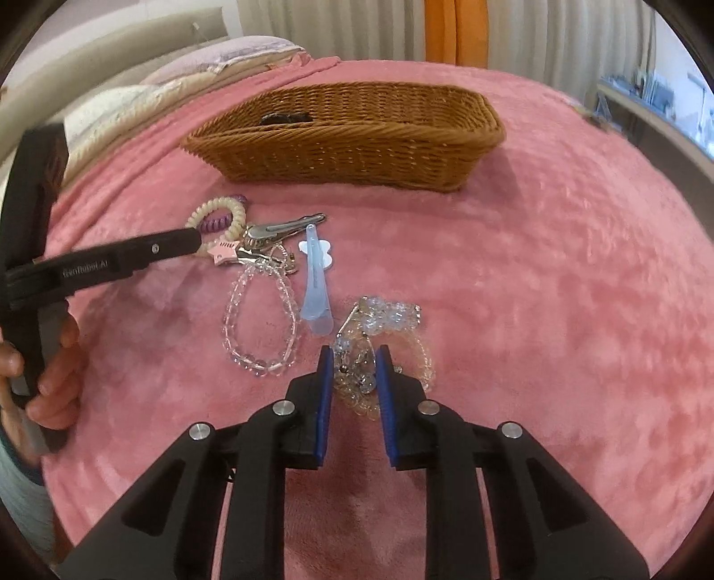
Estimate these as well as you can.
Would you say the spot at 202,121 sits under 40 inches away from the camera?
yes
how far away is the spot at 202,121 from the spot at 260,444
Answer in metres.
0.630 metres
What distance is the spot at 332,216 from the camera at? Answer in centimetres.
19.2 centimetres
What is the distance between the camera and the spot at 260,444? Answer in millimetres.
61 millimetres
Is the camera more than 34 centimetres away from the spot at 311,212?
no
